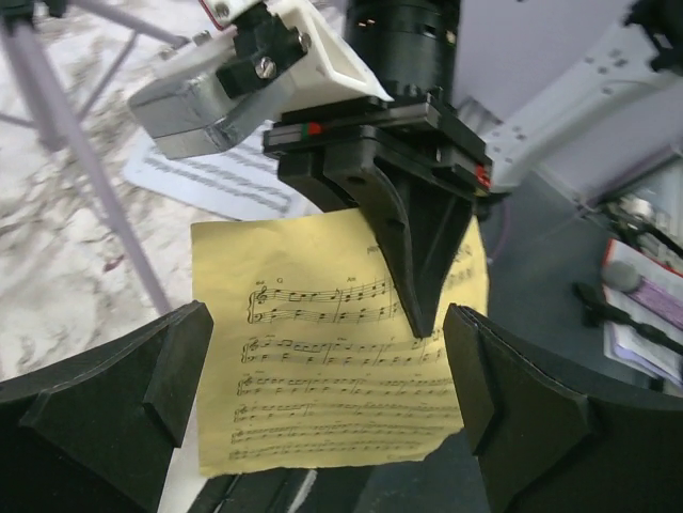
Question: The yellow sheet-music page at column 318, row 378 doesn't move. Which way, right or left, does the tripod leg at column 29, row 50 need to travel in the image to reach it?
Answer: Right

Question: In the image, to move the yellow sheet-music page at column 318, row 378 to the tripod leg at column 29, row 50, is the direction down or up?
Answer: Up

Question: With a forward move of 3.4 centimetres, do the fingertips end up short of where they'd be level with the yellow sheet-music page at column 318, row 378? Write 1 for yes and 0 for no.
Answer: 0

